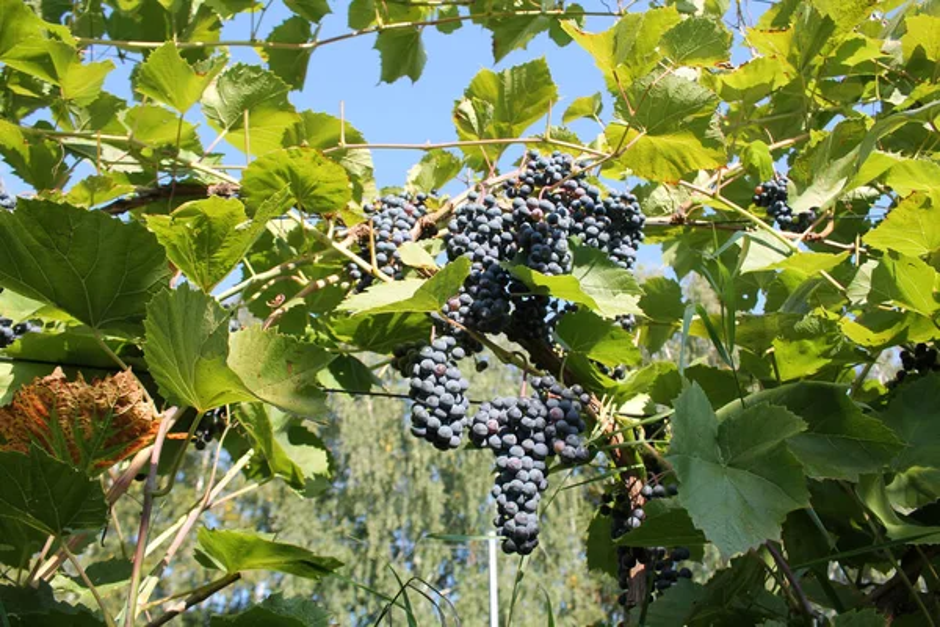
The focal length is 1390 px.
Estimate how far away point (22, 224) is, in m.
0.965
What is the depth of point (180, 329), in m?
0.921
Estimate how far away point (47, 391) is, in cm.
99.8
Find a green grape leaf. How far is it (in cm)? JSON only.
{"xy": [829, 430], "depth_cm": 101.2}
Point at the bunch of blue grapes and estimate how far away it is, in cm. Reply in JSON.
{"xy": [528, 453], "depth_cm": 102.6}
